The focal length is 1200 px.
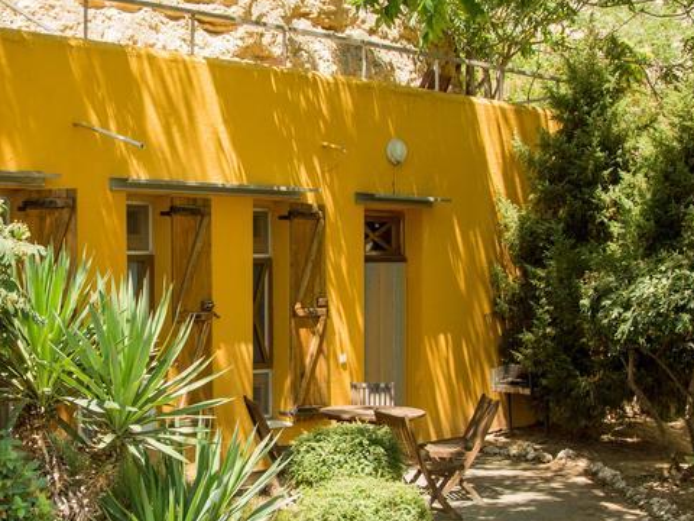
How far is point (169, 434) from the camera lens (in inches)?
223

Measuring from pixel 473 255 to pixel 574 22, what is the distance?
487cm

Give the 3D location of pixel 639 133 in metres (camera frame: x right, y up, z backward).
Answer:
(3.15, 1.36, -13.86)

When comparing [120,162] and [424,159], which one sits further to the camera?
[424,159]

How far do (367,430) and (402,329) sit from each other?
173 inches

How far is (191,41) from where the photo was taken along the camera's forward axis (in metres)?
10.8

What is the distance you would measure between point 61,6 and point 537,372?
8.65 metres

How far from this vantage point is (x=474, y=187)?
1431cm

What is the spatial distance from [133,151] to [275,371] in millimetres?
2918

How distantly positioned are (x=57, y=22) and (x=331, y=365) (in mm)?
7718

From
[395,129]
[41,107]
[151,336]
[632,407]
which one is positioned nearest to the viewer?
[151,336]

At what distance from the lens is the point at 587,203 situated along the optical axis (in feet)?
46.3

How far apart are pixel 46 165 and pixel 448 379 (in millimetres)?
6064

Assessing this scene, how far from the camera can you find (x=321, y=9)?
2003 centimetres

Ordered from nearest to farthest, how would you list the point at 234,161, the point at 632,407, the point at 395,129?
the point at 234,161 < the point at 395,129 < the point at 632,407

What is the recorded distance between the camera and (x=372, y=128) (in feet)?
41.5

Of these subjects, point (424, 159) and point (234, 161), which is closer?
point (234, 161)

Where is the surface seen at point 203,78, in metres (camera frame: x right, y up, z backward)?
(-1.28, 1.59, -10.64)

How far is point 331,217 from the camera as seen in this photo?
12.0 m

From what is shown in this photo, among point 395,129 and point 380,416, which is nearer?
point 380,416

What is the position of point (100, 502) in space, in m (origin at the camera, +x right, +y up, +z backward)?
(-1.17, -1.15, -5.56)

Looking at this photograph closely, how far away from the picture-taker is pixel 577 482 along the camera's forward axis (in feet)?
39.7

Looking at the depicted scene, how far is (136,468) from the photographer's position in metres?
5.61
